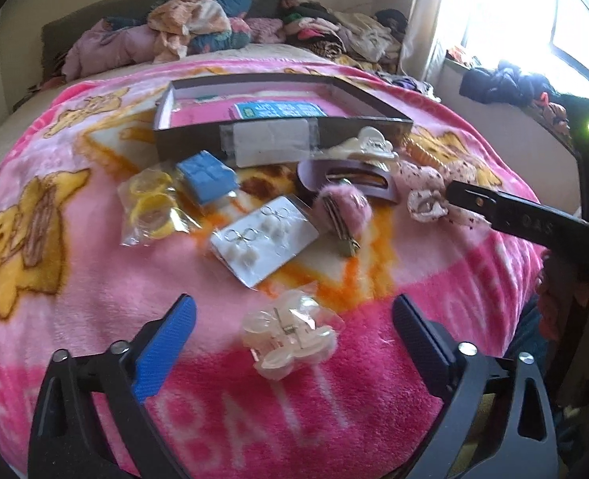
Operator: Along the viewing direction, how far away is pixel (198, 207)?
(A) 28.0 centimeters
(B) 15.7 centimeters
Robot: (B) 15.7 centimeters
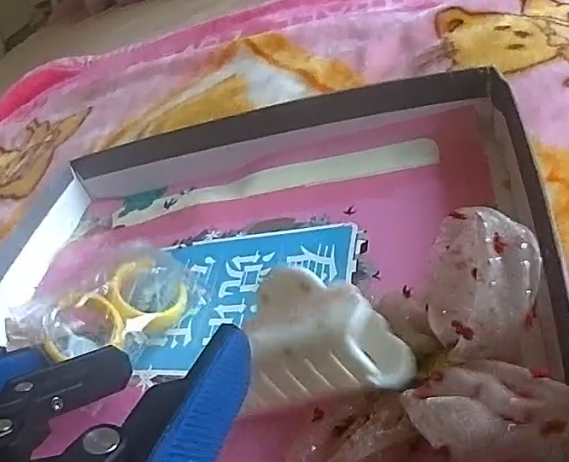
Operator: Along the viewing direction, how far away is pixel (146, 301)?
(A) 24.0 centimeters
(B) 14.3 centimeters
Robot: (A) 24.0 centimeters
